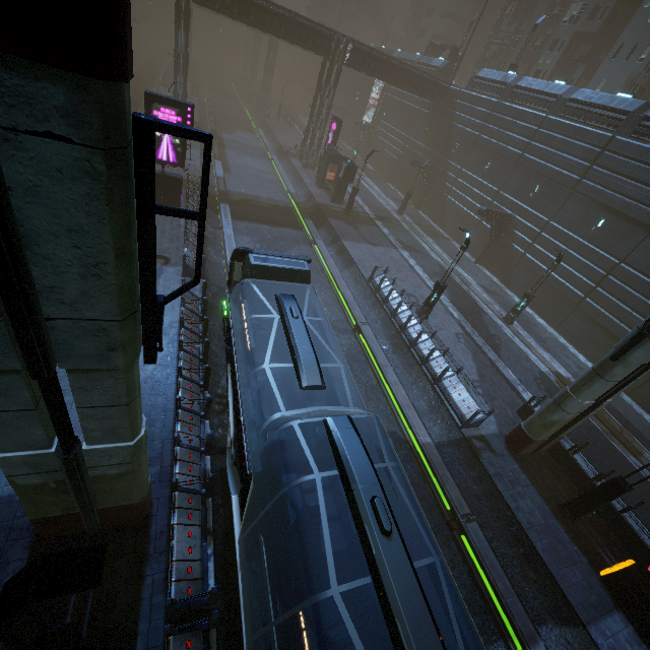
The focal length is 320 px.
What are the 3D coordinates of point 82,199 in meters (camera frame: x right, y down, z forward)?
(-2.28, -1.18, 3.06)

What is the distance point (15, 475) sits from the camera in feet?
18.1

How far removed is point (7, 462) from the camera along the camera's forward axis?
206 inches

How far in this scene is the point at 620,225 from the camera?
2112 cm

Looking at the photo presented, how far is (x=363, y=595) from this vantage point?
564 centimetres

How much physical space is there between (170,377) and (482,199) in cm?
3125

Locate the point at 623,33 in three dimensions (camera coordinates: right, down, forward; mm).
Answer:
(30353, -29733, 33094)

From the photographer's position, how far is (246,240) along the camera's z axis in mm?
22625

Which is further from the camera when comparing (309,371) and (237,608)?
(237,608)

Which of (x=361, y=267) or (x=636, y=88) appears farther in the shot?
(x=636, y=88)

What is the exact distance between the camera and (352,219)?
29.2 meters

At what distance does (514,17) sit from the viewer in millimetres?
45281

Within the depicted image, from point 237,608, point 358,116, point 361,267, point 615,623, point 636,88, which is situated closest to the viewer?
point 237,608

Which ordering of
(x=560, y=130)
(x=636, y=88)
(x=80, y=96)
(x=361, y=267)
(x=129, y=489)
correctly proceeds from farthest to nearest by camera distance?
(x=636, y=88) → (x=560, y=130) → (x=361, y=267) → (x=129, y=489) → (x=80, y=96)

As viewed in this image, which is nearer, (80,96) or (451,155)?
(80,96)

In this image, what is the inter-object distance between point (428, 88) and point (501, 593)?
42.1 metres

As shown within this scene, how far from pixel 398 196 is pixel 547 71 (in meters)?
23.5

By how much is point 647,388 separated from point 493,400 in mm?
11810

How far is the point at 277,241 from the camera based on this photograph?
24.0 metres

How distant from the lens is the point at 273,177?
34.9 m

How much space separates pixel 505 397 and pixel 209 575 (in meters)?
14.8

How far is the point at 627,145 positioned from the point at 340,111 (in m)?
46.8

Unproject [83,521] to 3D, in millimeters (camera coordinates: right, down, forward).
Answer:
(-5268, 4292, 7098)
